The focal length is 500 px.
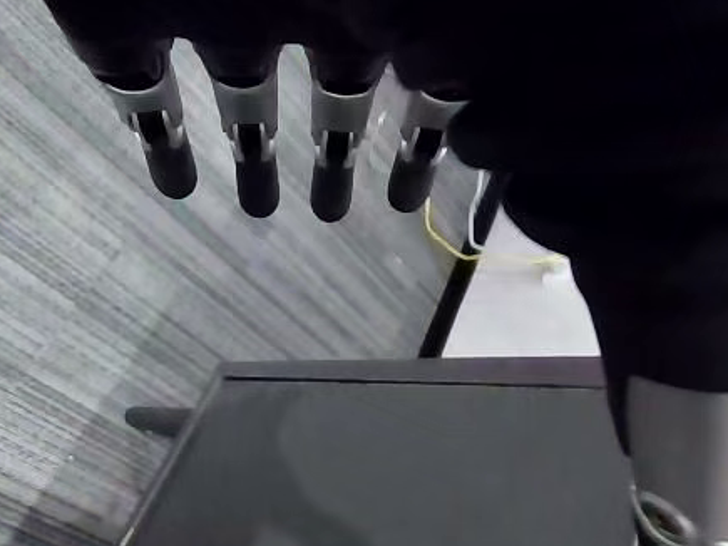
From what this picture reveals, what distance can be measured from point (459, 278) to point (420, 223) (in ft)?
0.472

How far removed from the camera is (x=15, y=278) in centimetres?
54.0

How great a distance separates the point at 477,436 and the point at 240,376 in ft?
0.770

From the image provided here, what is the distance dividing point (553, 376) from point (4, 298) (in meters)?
0.564

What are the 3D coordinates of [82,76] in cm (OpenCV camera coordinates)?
(-33.9, -23.7, 60.4)

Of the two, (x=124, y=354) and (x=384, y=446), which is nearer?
(x=384, y=446)

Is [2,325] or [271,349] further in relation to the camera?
[271,349]

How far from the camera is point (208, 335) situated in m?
0.684

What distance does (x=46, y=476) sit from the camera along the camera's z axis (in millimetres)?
542

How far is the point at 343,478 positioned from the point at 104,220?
1.610 feet

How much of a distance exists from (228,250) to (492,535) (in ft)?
1.935

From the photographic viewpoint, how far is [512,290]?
3.039 feet

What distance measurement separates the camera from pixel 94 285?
1.941 ft

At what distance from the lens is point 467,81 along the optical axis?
0.180 feet

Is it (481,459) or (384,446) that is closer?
(481,459)

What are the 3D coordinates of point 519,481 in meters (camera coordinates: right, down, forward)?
(0.061, 0.082, 0.198)

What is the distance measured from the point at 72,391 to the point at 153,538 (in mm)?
293

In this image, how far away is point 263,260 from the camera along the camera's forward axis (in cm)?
75.1

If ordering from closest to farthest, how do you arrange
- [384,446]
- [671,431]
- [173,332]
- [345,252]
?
[671,431] < [384,446] < [173,332] < [345,252]

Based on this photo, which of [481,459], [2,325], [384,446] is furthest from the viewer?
[2,325]

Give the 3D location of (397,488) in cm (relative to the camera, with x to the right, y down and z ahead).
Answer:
(1.6, 10.1, 23.5)

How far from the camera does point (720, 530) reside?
0.061 metres

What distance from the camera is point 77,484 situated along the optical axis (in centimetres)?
56.2
